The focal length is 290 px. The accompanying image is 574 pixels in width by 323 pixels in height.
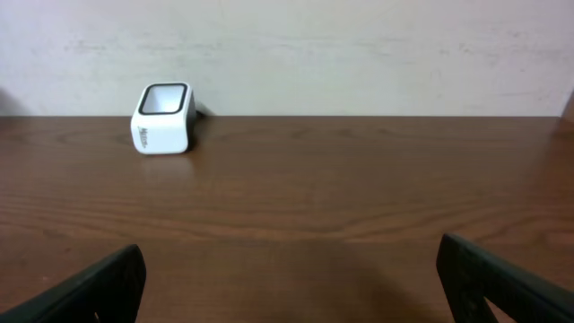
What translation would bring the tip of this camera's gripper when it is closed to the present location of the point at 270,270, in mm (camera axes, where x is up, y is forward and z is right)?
(-73, 189, -13)

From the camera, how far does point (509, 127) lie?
55.7cm

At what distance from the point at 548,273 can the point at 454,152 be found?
0.235m

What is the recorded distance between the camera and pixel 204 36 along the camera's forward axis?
1.754 ft

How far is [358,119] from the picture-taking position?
590mm

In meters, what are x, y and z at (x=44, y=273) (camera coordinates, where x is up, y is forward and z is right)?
(-0.111, 0.284, -0.236)

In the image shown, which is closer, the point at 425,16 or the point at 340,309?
the point at 340,309

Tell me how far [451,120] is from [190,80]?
1.745 ft

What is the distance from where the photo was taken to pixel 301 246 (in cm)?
31.0

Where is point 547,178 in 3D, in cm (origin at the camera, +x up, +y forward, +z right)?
(-2.6, 41.3, 37.7)

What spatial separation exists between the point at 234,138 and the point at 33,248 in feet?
1.017

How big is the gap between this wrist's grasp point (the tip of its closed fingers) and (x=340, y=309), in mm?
188

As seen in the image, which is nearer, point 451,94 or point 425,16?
point 425,16

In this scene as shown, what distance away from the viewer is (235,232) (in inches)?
12.91

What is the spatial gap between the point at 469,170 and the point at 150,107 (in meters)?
0.510

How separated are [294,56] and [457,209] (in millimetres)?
374

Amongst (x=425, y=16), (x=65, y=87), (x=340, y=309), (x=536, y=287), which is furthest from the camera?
(x=65, y=87)

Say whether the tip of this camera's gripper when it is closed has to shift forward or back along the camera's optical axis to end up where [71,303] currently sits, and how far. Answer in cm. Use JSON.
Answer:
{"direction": "back", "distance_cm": 3.1}

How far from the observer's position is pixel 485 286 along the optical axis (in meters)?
0.074

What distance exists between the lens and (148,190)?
1.297ft

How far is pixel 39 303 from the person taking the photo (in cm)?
6.3

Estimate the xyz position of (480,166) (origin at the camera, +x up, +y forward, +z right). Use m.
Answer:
(-0.009, 0.442, 0.300)

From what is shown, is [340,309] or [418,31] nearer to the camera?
[340,309]

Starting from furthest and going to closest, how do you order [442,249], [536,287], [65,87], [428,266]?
[65,87], [428,266], [442,249], [536,287]

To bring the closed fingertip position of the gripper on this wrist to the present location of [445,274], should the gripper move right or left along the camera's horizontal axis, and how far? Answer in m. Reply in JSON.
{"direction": "right", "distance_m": 0.052}

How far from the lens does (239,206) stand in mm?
366

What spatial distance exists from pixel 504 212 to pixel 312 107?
1.208 ft
